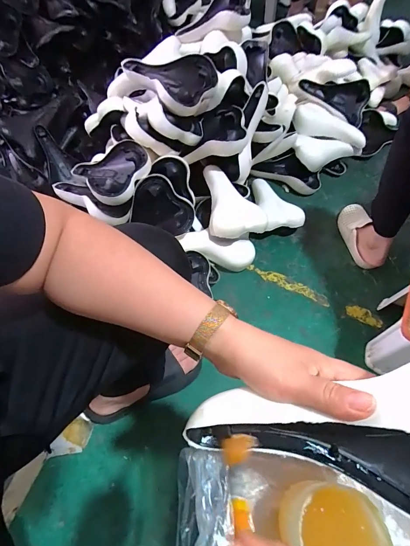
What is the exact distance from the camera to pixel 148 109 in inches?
29.34

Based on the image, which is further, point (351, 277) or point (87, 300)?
point (351, 277)

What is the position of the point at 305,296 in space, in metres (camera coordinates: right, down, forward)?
(0.276, 0.064, 0.825)

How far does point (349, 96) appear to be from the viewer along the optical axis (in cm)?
102.2

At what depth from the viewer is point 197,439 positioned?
0.259m

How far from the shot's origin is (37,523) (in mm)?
548

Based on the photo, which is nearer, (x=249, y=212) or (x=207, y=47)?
(x=249, y=212)

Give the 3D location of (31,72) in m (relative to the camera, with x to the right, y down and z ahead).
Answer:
(-0.517, -0.598, 0.900)

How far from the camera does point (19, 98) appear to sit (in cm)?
95.6

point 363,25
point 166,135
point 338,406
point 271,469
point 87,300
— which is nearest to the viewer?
point 338,406

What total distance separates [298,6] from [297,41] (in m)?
0.643

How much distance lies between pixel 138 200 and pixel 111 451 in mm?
556

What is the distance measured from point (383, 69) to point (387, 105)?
0.520ft

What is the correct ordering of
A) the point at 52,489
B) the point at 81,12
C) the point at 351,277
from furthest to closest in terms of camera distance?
the point at 81,12, the point at 351,277, the point at 52,489

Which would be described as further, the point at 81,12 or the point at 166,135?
the point at 81,12

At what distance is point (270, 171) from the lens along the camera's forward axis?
1.031 meters

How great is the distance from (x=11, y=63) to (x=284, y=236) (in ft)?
3.133

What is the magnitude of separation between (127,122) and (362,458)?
0.809 metres

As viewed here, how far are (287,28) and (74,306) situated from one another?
1504 mm

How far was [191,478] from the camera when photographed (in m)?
0.398

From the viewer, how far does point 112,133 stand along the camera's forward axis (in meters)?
0.915

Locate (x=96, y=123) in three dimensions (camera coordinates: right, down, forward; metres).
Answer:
(-0.322, -0.444, 0.895)

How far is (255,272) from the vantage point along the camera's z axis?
86.0 cm
